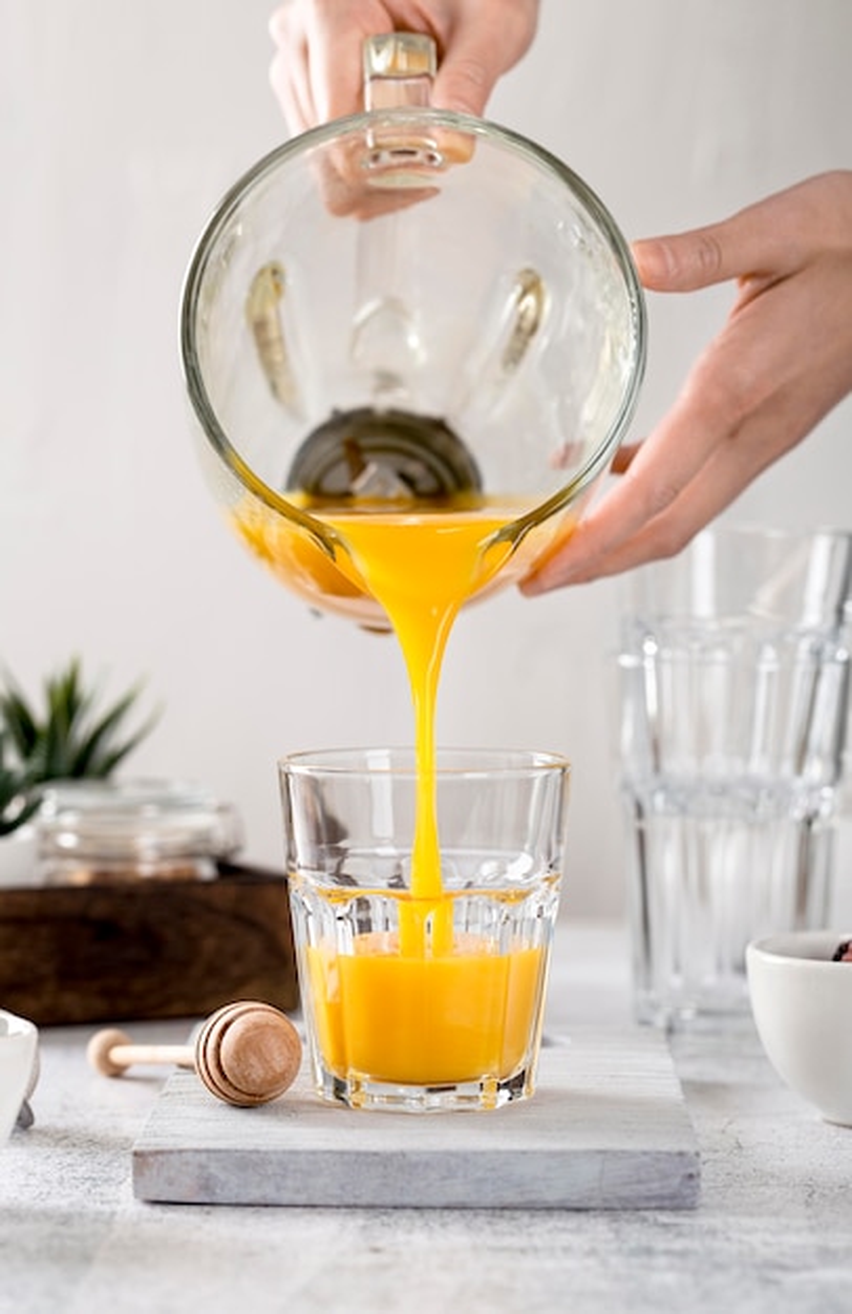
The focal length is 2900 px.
Which is at less depth: the glass blender jar at (408, 336) or the clear glass tumbler at (424, 933)?
The clear glass tumbler.

Looking at the clear glass tumbler at (424, 933), how wide is it?
0.075 m.

How broad is the glass blender jar at (408, 336)?
0.159 m.

What's the range from the camera to the wooden tray at (439, 1155)?
0.770 m.

Give the depth of the wooden honey dipper at (219, 1054) relative to the camera.
0.817 m.

